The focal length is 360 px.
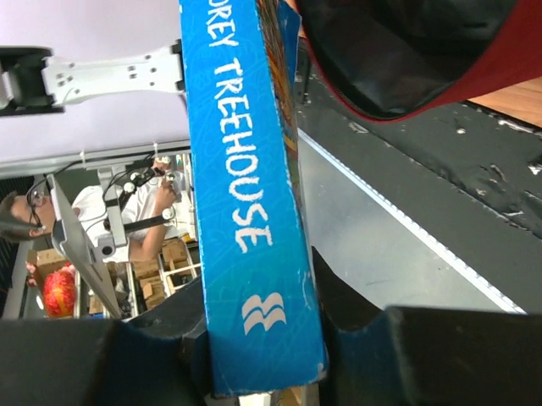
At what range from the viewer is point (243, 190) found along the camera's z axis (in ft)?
0.250

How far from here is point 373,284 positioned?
0.430 meters

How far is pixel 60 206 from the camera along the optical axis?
0.719 meters

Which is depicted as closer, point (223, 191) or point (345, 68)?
point (223, 191)

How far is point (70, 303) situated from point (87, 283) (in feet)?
12.437

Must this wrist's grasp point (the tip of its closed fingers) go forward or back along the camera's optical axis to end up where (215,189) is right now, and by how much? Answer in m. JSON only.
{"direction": "back", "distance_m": 0.072}

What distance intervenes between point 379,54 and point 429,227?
0.159 meters

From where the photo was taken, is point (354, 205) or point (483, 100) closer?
point (483, 100)

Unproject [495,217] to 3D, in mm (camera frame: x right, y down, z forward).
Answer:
(164, 11, 264)

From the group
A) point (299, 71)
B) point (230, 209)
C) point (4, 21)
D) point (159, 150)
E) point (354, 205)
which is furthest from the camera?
point (159, 150)

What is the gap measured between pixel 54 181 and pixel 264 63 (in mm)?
802

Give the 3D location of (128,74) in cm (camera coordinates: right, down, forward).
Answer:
(-19.3, -17.4, 48.7)

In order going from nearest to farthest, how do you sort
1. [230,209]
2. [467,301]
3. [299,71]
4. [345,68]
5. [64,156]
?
[230,209] < [345,68] < [467,301] < [299,71] < [64,156]

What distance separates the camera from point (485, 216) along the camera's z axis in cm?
27.1

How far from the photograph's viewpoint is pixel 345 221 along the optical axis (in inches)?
18.07

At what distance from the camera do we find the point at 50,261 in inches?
167.24

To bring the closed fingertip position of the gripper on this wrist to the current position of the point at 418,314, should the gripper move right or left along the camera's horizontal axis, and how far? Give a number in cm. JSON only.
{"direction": "right", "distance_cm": 2.0}

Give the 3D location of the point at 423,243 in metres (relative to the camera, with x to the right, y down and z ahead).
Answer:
(0.141, 0.037, 0.337)

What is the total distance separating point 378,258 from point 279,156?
0.360 metres

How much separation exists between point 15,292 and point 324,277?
5.282 meters

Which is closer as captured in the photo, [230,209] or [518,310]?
[230,209]

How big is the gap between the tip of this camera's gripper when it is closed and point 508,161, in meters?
0.203

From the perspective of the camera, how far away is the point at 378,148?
1.213 feet

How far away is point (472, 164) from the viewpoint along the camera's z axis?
276mm

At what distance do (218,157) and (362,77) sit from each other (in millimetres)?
204

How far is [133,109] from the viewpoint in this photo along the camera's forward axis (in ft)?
2.637

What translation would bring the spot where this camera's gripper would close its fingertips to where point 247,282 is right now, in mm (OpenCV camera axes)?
(2, -2, -78)
